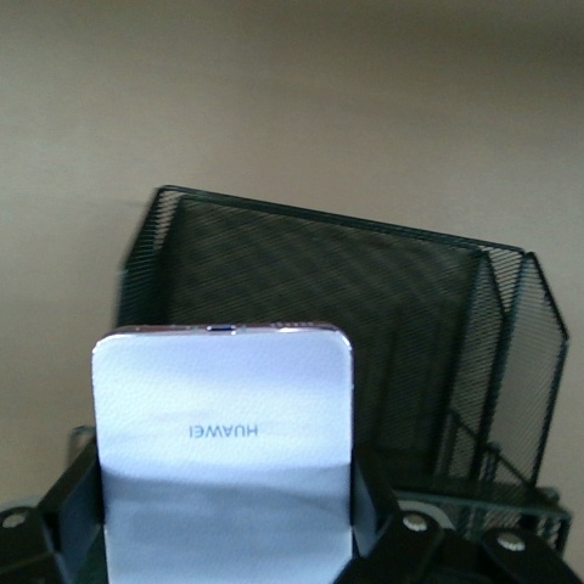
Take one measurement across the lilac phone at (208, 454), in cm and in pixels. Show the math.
Physical size: about 7.1 cm
Endpoints: (99, 454), (352, 454)
Size in the image = 352 - 99 = 253 px
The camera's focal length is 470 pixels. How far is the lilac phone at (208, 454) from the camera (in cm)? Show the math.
Depth = focal length * physical size / size in the image = 470 * 7.1 / 253 = 13.2 cm
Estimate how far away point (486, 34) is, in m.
0.353
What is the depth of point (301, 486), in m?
0.132
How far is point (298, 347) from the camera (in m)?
0.128
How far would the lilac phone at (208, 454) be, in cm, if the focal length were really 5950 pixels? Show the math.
Depth = focal length * physical size / size in the image = 5950 * 7.1 / 253 = 167.0 cm
